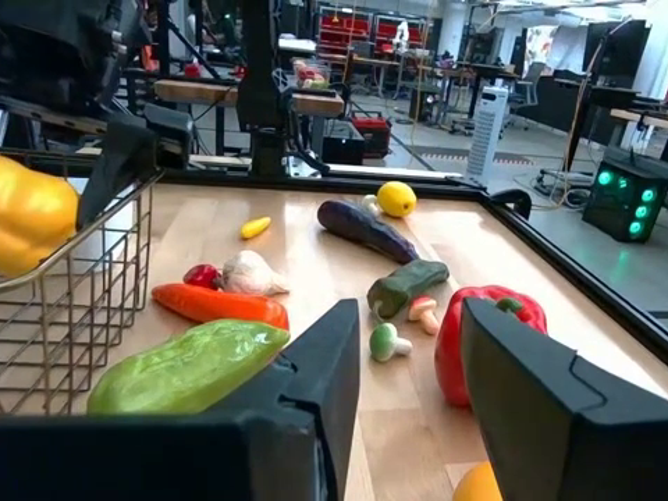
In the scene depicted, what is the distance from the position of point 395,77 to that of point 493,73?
1016mm

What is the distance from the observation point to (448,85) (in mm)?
4193

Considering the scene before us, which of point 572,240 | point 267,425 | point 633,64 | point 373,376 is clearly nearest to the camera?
point 267,425

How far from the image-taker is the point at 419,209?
2.353ft

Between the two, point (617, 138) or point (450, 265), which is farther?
point (617, 138)

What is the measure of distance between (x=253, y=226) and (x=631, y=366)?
0.42 meters

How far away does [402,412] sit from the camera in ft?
0.98

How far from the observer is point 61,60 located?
0.31 metres

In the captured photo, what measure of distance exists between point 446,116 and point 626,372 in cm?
422.5

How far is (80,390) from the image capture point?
30.0cm

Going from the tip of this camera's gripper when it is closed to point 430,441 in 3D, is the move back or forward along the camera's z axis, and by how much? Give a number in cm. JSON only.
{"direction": "forward", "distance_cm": 16.9}

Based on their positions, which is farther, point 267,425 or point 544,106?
point 544,106

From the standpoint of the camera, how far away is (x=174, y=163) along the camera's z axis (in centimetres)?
35.7

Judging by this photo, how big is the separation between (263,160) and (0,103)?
42.8cm

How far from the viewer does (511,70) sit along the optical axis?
3517 mm

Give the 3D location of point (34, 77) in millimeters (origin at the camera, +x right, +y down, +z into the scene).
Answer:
(-199, -115, 308)

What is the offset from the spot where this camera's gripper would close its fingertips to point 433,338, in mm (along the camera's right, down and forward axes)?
(70, 58, 275)

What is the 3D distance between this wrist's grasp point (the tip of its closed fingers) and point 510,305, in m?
0.20

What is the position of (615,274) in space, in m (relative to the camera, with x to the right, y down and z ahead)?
(1.440, 0.124, 2.196)

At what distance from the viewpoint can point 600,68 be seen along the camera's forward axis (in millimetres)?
2295

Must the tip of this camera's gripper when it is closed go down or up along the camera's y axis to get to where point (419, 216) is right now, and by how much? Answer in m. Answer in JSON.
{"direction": "up", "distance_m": 0.071}

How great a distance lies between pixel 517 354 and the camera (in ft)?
0.24

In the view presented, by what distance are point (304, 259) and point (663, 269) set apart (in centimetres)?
256.0

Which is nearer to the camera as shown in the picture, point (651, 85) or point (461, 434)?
point (461, 434)

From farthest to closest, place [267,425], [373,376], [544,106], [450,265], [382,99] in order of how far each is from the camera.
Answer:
[382,99]
[544,106]
[450,265]
[373,376]
[267,425]

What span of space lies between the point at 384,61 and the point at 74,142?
13.695 feet

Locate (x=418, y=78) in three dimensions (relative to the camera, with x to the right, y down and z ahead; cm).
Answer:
(79.4, -161.0, 415.5)
